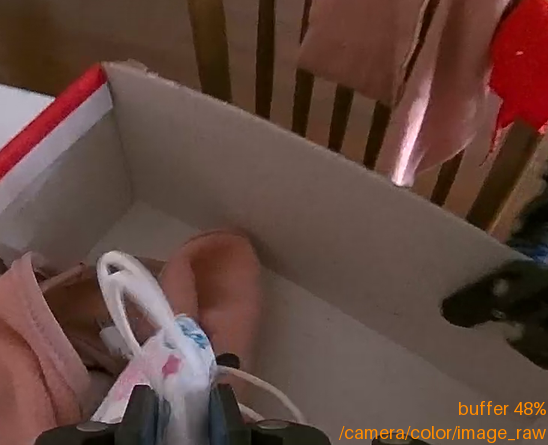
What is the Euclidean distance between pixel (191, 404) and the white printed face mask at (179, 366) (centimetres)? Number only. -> 1.0
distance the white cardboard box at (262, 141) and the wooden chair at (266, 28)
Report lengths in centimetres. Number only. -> 45.2
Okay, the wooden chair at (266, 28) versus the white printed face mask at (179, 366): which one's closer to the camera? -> white printed face mask
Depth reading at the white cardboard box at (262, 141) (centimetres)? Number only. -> 24.4
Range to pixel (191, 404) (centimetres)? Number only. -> 12.6
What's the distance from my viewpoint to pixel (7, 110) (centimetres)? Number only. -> 39.9
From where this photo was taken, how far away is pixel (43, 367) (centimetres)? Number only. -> 19.3
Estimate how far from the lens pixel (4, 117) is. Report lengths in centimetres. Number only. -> 39.5
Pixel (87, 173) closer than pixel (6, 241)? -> no
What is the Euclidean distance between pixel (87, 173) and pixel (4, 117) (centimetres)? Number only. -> 16.0
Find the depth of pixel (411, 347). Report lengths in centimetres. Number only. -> 28.4
